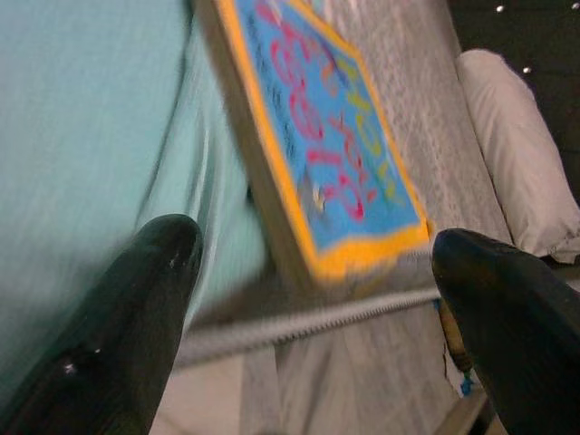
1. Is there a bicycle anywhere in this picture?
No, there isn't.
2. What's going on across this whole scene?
Two dark gripper fingers reach in from the bottom of a tilted, blurry view. Between them is a thick, book-like object with colourful lettering, resting on grey fabric beside a pale teal cloth. A pale pillow lies in the upper right against a dark background.
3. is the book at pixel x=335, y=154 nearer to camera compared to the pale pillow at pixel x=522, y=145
Yes
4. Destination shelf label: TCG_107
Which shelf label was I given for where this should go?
TCG_107
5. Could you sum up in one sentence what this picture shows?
A blurry close-up shows a thick book-like object with a blue and orange cover lying on fabric between two dark gripper fingers.
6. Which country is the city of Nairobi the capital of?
Nairobi is the capital of Kenya.
